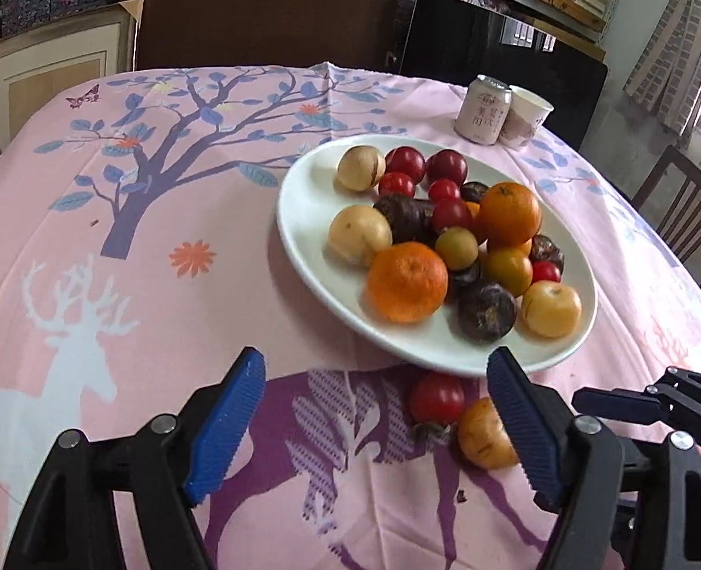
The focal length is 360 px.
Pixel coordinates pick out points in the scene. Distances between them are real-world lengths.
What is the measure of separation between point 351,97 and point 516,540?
527 millimetres

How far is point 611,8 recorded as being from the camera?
0.941 m

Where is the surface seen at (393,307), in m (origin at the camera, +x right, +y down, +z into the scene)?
(0.024, 0.013, 0.195)

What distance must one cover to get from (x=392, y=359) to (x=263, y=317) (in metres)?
0.081

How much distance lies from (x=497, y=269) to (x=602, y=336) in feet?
0.423

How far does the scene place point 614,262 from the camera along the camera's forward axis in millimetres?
311

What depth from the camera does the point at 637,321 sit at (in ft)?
0.849

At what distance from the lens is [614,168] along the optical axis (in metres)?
1.240

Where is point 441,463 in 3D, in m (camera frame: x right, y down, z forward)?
(0.047, 0.097, 0.170)

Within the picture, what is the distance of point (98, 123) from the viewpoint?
1.072 feet

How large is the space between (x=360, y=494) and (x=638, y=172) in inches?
66.75

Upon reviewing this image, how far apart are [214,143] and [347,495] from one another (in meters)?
0.328

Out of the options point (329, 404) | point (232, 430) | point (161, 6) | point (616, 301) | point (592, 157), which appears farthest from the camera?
point (592, 157)

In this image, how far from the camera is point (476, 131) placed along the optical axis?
0.439 meters

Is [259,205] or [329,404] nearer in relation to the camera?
[329,404]

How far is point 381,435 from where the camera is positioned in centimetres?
17.6

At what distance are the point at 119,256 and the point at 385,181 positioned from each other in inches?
8.36

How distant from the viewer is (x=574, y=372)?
0.726 feet

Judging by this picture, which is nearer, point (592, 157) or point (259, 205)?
point (259, 205)

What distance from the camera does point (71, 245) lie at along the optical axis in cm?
20.7

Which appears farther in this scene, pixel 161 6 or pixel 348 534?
pixel 161 6

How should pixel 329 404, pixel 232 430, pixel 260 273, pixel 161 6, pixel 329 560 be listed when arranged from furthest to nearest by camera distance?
pixel 161 6
pixel 260 273
pixel 329 404
pixel 329 560
pixel 232 430

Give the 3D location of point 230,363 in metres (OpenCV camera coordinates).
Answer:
(-0.067, 0.044, 0.187)
